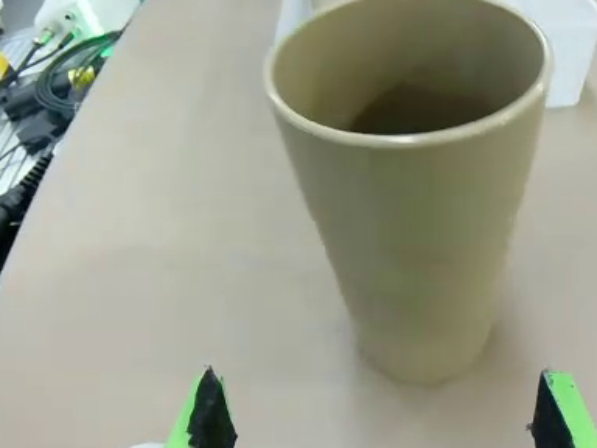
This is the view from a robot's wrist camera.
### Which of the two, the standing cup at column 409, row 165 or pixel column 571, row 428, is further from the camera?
The standing cup at column 409, row 165.

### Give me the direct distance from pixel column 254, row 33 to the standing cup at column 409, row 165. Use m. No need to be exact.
0.41 m.

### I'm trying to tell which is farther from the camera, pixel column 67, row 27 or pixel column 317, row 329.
Pixel column 67, row 27.

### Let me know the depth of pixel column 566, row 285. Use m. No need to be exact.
0.27 m.

